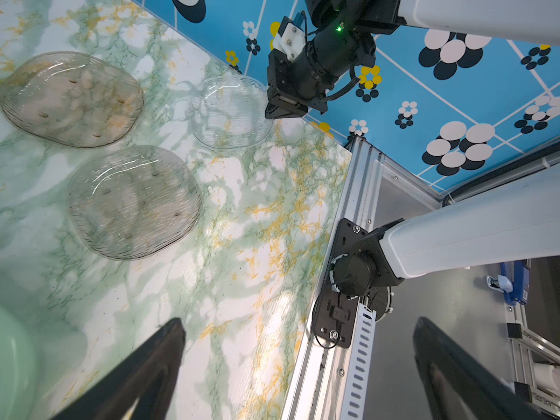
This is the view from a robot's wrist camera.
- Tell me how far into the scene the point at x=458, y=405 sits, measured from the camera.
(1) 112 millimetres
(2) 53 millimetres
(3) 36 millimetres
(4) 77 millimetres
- 4
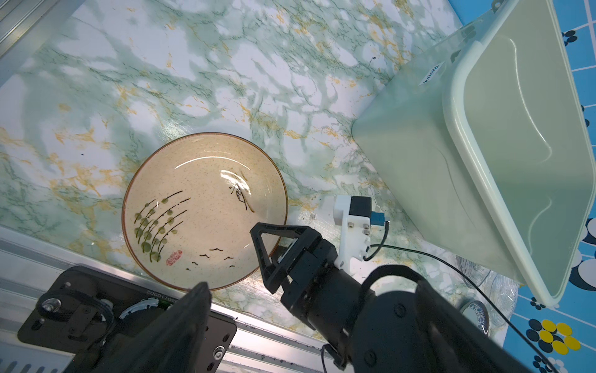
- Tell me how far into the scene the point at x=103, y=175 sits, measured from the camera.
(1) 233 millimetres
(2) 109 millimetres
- 1
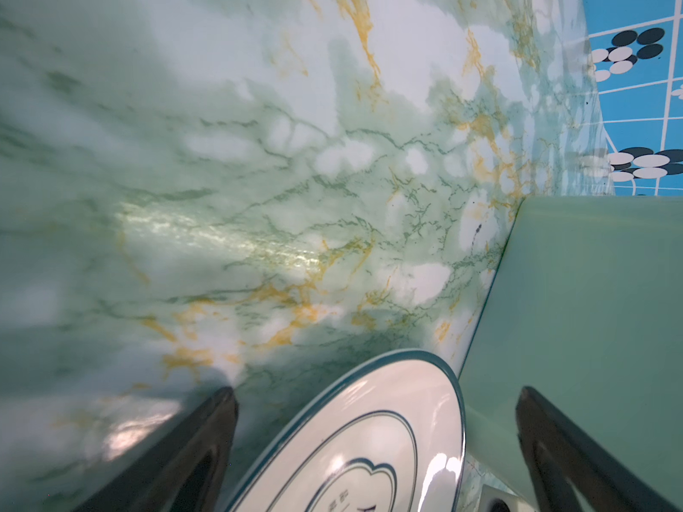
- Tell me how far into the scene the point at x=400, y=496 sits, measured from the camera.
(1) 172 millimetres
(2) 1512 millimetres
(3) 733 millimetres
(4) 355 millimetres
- 1
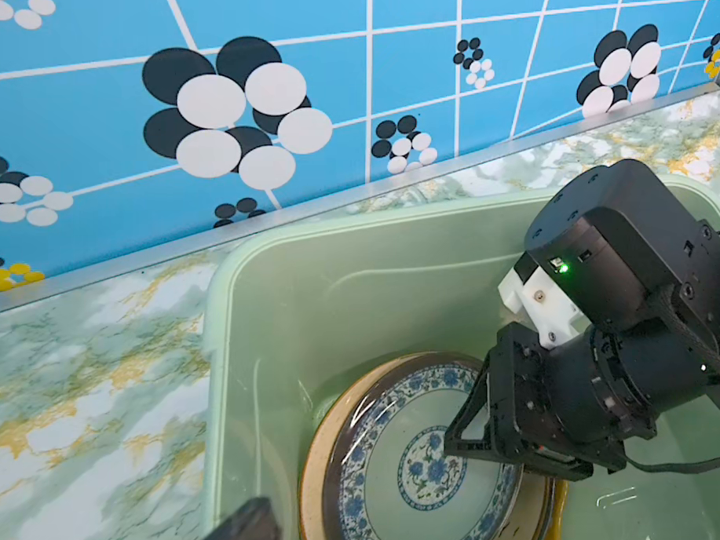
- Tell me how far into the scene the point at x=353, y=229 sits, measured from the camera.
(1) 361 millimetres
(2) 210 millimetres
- 1
